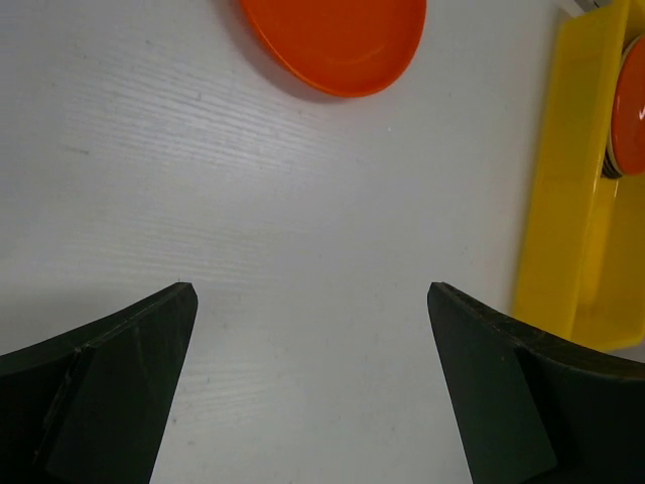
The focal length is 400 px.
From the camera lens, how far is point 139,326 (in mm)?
106

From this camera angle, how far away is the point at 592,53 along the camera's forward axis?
386mm

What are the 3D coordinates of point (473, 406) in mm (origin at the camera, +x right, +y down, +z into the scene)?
(41, 44, 108)

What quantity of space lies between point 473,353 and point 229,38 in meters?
0.20

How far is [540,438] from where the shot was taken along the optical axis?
2.91 inches

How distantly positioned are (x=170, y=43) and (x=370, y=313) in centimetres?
22.2

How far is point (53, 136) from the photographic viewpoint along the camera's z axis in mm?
179

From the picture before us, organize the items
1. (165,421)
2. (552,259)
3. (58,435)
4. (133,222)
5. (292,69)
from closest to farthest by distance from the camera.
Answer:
(58,435) < (165,421) < (133,222) < (292,69) < (552,259)

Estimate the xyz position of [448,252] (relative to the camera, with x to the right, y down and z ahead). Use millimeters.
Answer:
(111, 4, 354)

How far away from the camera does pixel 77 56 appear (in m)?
0.18

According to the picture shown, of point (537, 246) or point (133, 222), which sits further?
point (537, 246)

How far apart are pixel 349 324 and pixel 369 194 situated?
3.88 inches

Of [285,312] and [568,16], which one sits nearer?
[285,312]

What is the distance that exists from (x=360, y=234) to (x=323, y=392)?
0.396 ft

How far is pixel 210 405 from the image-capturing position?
24.2 cm

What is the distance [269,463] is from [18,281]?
194mm

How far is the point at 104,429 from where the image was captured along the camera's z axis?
9.0 centimetres

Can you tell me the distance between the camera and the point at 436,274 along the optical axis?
35.0cm

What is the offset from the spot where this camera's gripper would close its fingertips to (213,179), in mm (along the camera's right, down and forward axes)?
(-58, -55, 74)

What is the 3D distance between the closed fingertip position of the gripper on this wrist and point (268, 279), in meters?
0.11

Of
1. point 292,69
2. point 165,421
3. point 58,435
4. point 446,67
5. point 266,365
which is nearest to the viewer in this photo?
point 58,435

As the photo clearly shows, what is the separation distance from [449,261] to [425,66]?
166 millimetres

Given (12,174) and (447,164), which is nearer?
(12,174)

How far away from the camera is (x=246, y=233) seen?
0.24 m

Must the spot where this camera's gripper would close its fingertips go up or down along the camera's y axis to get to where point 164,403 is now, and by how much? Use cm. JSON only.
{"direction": "down", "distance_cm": 3.3}

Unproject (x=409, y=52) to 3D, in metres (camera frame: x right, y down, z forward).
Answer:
(0.060, -0.139, 0.280)

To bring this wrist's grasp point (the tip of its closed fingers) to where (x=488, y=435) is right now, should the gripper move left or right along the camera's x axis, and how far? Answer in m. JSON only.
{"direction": "right", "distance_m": 0.047}
